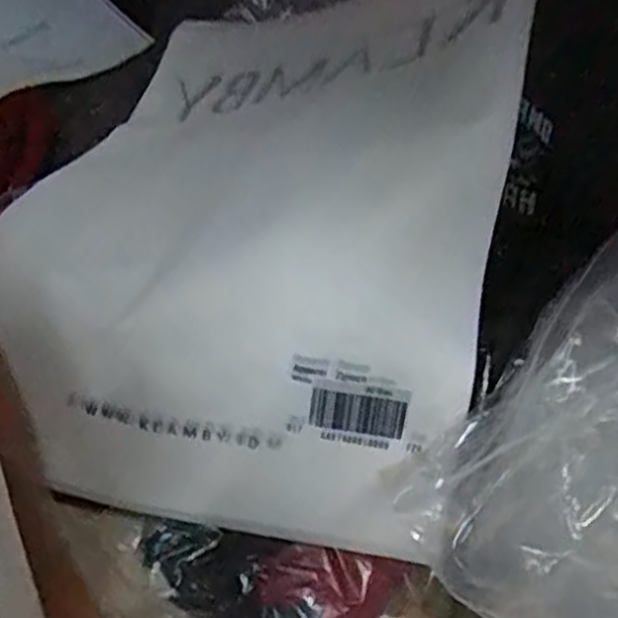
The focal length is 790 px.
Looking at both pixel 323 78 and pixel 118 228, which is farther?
pixel 323 78

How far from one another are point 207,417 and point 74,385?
78mm

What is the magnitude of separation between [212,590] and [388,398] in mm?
139

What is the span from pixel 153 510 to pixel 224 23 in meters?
0.399

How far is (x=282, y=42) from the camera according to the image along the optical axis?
592mm

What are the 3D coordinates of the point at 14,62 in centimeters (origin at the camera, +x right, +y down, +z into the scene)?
(-24.3, -20.3, 64.8)

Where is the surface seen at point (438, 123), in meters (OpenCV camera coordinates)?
(0.071, -0.103, 0.451)

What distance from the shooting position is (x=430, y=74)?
0.480 meters

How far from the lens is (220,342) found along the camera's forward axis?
40.4 cm

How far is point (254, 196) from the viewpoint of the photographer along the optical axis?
45.7 centimetres

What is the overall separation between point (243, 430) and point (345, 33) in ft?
0.993

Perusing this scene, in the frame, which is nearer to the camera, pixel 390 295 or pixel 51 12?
pixel 390 295

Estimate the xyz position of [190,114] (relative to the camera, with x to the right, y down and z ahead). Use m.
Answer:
(-0.086, -0.140, 0.574)

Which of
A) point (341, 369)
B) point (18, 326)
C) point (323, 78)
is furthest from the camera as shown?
point (323, 78)

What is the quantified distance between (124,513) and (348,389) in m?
0.145

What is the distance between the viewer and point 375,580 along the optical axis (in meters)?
0.408

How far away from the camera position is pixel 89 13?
0.639 m

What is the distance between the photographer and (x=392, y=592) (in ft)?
1.332

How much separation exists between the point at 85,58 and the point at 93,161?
0.147m

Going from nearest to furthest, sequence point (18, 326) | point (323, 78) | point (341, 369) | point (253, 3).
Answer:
point (341, 369) < point (18, 326) < point (323, 78) < point (253, 3)

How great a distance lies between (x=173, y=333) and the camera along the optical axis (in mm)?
410

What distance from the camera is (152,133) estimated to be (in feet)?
1.849

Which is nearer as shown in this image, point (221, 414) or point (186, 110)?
point (221, 414)
